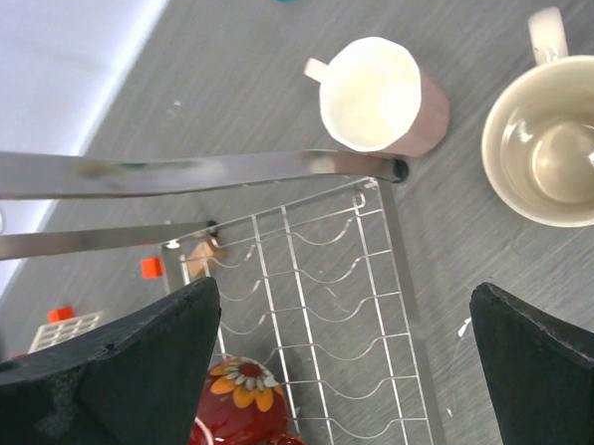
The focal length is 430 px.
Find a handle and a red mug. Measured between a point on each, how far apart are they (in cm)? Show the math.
Handle: at (543, 21), depth ~ 25.6 cm
Red mug: at (238, 433), depth ~ 40.5 cm
Gap in the image plane ~ 38.6 cm
Depth gap = 40.5 - 25.6 = 14.9 cm
Straight-line distance = sqrt(gap in the image plane**2 + depth gap**2) = sqrt(38.6**2 + 14.9**2) = 41.4 cm
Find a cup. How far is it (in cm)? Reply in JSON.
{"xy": [576, 140], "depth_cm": 35.1}
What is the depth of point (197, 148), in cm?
55.3
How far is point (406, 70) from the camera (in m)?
0.331
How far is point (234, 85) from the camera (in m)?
0.518
